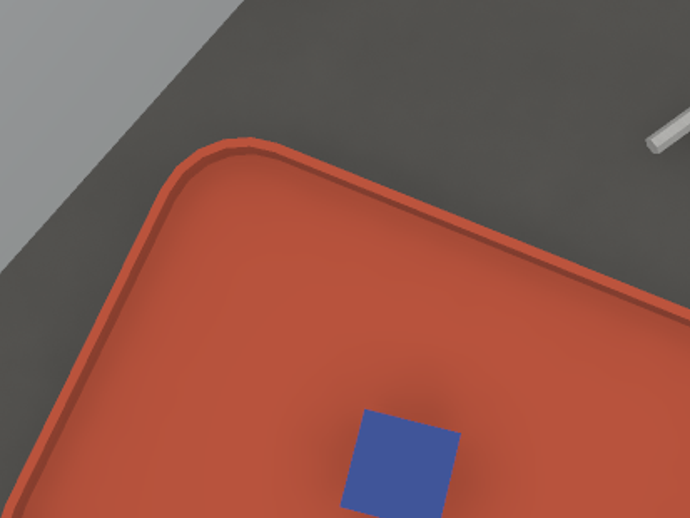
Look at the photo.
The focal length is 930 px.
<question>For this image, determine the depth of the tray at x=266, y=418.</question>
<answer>36.7 cm.</answer>
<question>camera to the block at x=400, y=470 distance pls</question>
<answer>32.4 cm.</answer>
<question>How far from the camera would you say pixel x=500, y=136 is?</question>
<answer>38.8 cm.</answer>
